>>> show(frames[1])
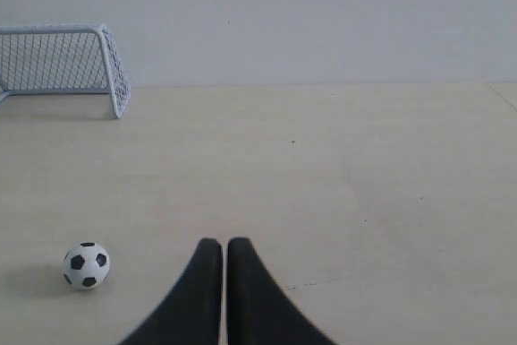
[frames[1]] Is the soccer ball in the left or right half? left
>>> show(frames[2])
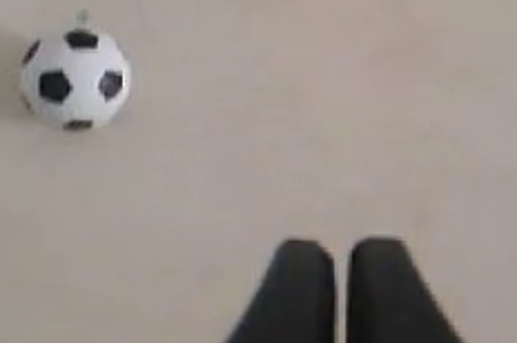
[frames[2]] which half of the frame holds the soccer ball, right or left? left
